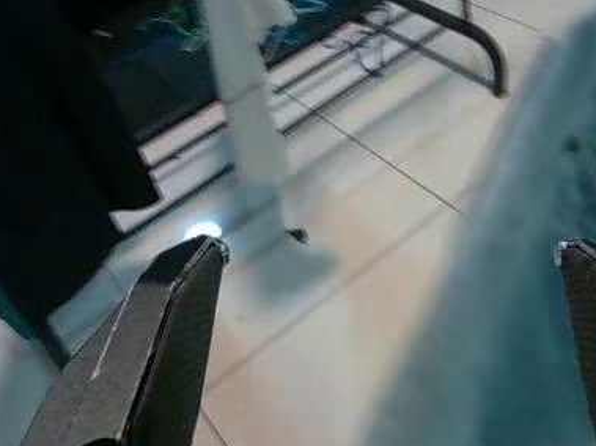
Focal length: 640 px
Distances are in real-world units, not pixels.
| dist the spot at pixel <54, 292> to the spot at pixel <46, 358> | 24.6 cm |
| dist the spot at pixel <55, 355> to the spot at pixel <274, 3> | 61.7 cm |
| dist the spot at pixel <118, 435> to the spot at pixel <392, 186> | 117.0 cm |
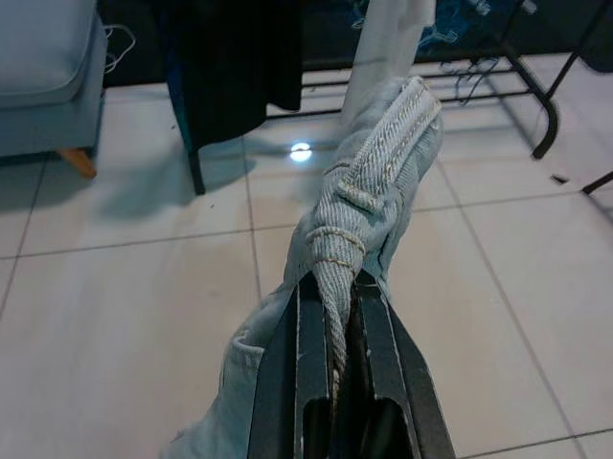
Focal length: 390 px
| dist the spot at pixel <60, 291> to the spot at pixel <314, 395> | 98.2 cm |
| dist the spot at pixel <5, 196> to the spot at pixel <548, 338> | 137.1 cm |
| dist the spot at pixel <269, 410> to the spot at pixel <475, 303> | 92.2 cm |
